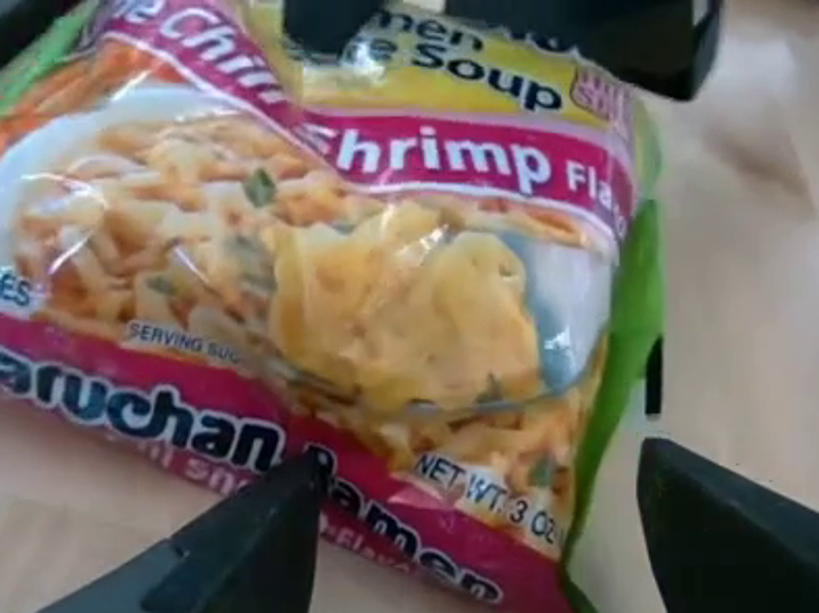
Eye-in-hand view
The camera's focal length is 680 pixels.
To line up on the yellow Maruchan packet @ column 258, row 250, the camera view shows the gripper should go up.
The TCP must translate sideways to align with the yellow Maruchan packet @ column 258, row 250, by 3.2cm left.
